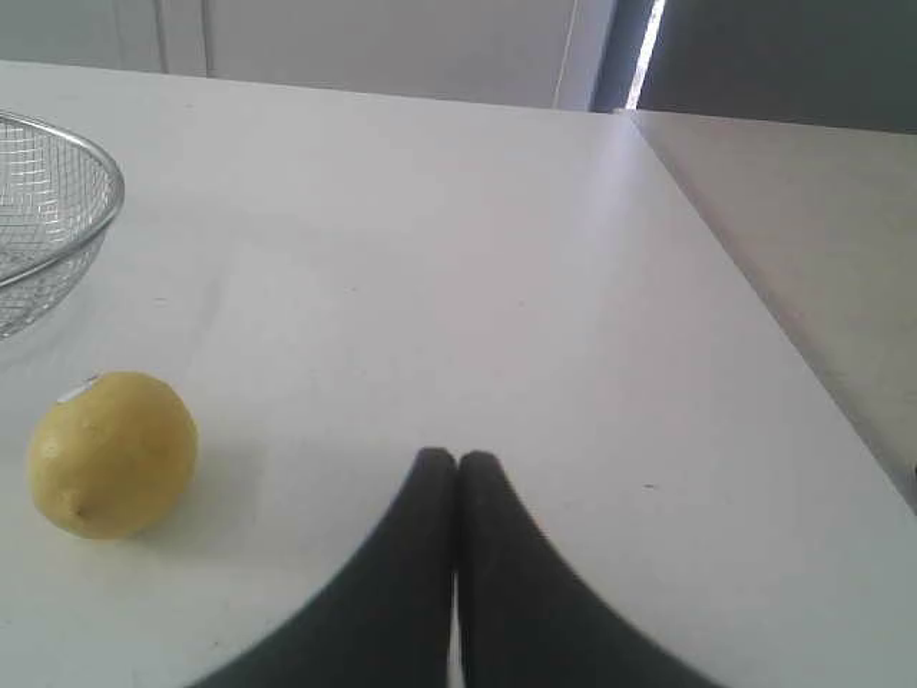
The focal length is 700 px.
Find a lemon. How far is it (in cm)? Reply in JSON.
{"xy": [111, 453], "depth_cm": 25.3}
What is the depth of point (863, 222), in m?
0.58
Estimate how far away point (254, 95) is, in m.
0.66
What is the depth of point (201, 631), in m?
0.25
